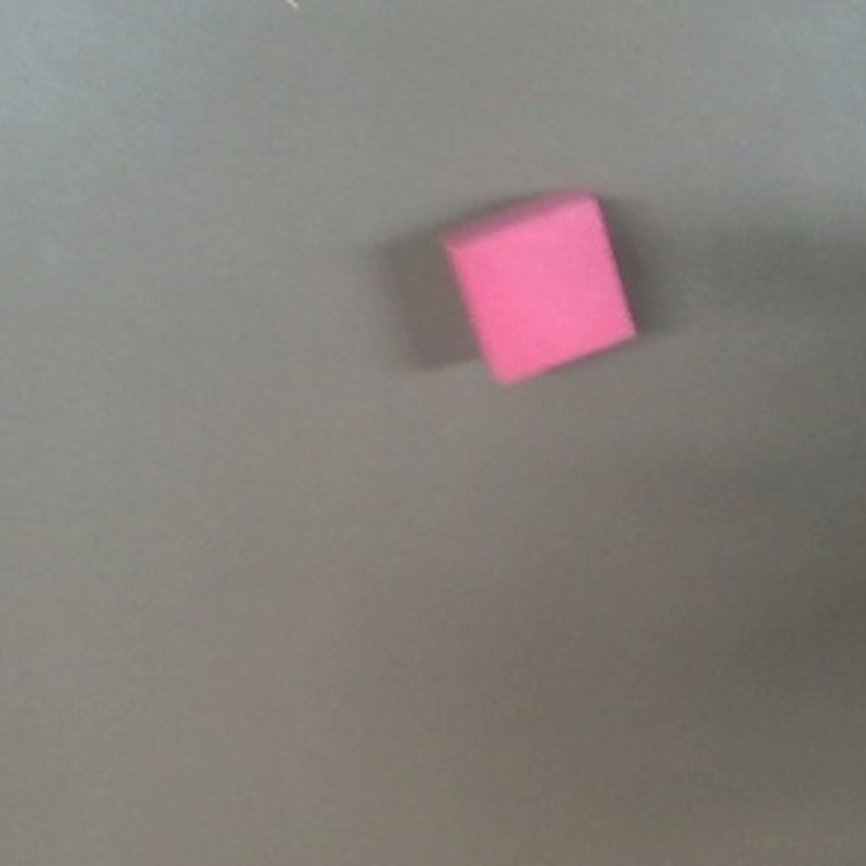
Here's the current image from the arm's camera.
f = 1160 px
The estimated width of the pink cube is 62mm.
